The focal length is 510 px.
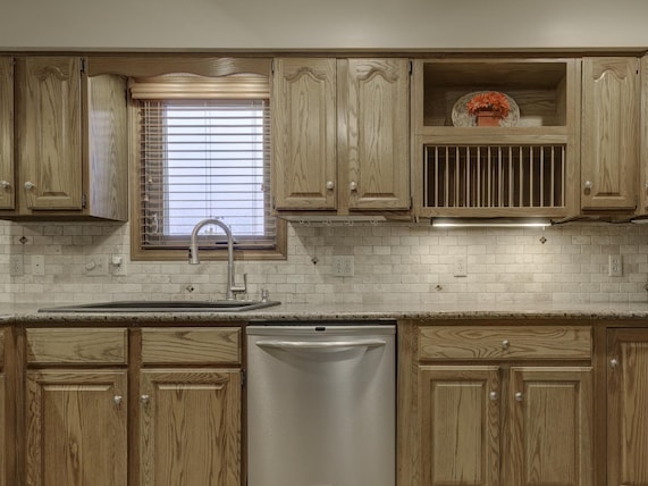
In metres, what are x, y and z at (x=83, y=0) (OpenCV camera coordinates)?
(-1.15, -1.16, 2.41)

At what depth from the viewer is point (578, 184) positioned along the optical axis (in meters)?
2.44

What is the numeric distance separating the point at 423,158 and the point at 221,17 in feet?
3.86

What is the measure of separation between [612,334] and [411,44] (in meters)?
1.56

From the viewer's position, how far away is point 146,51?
2444 mm

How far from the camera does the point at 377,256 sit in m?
2.75

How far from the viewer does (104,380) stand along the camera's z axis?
2092 millimetres

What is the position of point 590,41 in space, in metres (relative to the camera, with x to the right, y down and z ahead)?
(1.26, -0.95, 2.45)

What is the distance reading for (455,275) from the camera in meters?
2.74

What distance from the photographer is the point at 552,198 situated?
2519 millimetres

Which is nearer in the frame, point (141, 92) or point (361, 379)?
point (361, 379)

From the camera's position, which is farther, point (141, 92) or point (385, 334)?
point (141, 92)

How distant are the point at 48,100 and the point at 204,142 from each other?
779 millimetres

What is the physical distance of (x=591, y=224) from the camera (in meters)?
2.75

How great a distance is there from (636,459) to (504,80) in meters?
1.86

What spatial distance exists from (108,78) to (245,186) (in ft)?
2.90

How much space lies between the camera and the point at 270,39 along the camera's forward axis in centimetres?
243

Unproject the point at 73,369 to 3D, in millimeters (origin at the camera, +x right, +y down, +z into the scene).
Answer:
(-1049, 529, 2098)

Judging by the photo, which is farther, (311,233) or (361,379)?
(311,233)

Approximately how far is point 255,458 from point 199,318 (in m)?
0.63

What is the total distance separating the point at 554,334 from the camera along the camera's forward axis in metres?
2.15
